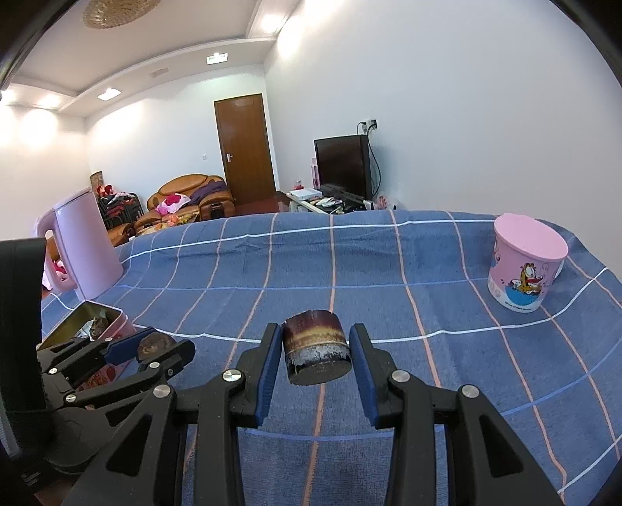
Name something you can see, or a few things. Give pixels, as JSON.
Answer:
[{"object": "pink cartoon cup", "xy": [525, 268]}]

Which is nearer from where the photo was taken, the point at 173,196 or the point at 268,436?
the point at 268,436

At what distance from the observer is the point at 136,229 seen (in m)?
2.694

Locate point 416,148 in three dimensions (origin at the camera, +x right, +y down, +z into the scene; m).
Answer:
(0.572, -0.656, 1.113)

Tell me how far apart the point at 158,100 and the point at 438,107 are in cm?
432.5

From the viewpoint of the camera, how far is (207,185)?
3192mm

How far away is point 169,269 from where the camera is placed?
0.367 m

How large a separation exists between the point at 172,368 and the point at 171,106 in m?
4.593

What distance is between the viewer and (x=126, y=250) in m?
0.433

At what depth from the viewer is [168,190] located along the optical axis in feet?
10.219

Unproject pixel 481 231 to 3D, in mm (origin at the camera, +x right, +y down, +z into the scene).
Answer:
(238, -51, 274)

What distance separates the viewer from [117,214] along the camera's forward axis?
9.016 ft

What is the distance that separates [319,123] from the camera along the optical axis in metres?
2.055

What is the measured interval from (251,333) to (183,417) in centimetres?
17.4

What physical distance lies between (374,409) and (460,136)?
118.5cm

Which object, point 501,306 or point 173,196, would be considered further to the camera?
point 173,196

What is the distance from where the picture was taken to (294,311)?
0.847ft

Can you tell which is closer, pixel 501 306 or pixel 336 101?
pixel 501 306
